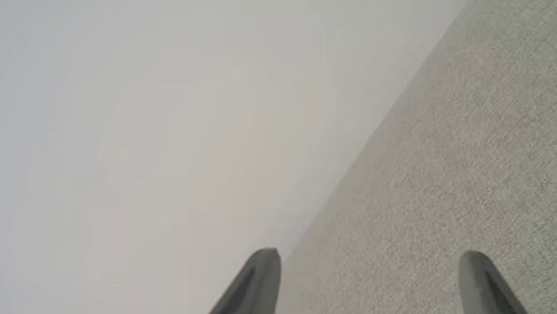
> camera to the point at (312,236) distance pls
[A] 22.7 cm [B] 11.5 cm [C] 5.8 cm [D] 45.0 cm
D
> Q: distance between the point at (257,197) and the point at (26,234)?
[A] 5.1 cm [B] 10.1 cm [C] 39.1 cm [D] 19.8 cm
C
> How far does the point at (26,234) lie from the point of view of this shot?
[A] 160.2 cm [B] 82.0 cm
B
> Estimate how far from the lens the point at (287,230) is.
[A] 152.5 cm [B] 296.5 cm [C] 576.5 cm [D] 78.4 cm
D
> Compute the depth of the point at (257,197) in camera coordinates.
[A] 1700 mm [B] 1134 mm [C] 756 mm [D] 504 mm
C
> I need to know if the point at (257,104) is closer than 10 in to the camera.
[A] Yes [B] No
B
